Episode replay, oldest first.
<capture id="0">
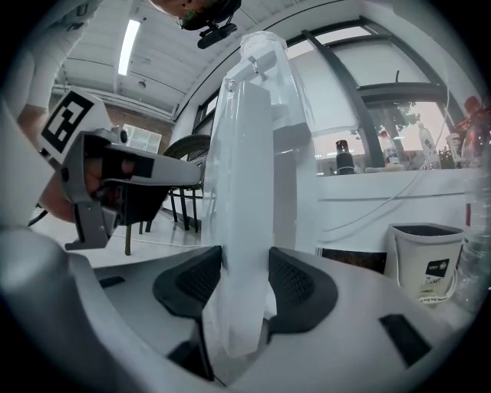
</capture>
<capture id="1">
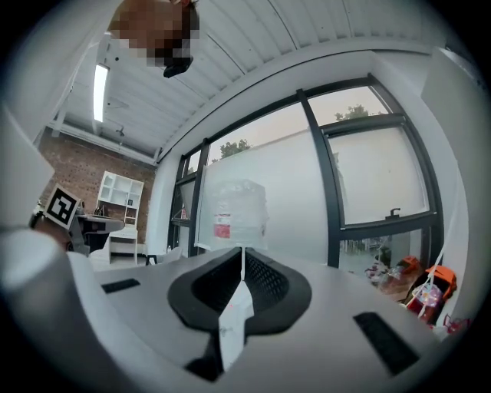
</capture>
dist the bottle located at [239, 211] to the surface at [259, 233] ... 0.128 m
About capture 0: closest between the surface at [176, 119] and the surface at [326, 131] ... the surface at [326, 131]
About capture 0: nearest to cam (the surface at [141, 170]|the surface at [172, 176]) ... the surface at [141, 170]
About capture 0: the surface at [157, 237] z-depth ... 0.650 m
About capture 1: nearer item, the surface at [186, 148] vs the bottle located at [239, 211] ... the bottle located at [239, 211]
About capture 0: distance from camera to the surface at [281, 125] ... 0.192 m
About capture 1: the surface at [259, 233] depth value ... 0.466 m
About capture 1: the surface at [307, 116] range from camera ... 0.910 m
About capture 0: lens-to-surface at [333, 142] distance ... 0.658 m
